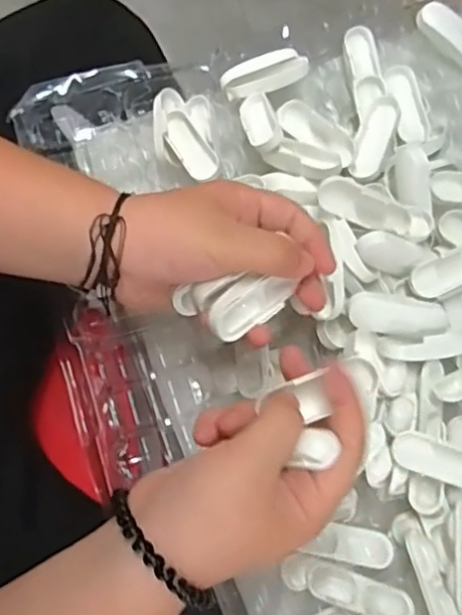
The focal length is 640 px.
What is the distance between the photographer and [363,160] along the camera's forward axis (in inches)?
18.39

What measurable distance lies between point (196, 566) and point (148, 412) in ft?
0.468

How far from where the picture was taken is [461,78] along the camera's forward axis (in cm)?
52.2

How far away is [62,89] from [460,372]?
1.147ft

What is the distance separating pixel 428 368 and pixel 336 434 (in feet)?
0.462

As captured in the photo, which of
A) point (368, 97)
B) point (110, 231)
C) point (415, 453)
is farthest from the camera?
point (368, 97)

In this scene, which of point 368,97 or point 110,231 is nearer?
point 110,231

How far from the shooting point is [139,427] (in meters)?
0.421

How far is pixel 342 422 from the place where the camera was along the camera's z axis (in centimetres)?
32.1

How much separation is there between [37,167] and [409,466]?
11.42 inches

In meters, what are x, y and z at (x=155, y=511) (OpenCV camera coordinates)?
(-0.036, 0.094, 0.303)

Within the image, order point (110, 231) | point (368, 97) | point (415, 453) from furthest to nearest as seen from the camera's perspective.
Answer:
point (368, 97), point (415, 453), point (110, 231)

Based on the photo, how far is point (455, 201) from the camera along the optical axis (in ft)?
1.512

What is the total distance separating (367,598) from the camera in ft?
1.284

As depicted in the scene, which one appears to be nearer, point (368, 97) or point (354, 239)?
point (354, 239)

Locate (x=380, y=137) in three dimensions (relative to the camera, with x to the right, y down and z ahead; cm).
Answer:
(10.7, -12.5, 46.9)

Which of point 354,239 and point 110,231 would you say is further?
point 354,239

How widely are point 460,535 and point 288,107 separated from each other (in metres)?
0.309

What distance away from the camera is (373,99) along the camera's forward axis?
0.481m

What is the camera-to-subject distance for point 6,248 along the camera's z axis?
353mm

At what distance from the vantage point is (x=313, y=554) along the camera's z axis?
1.316 feet

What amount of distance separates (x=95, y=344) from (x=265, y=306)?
0.436 ft

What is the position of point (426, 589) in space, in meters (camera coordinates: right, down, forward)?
(0.115, 0.167, 0.400)
